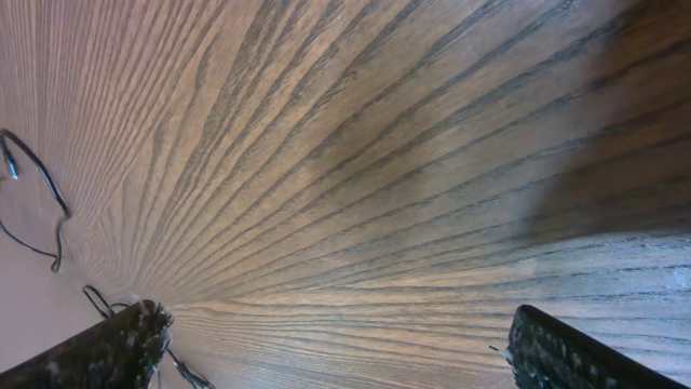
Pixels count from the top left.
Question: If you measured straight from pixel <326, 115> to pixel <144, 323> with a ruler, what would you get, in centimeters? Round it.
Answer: 8cm

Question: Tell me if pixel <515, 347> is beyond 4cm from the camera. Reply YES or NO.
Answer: YES

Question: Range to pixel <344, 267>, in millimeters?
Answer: 166mm

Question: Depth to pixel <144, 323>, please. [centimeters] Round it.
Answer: 9cm

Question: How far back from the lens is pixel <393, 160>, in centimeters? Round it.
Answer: 12cm

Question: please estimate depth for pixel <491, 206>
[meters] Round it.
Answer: 0.11m

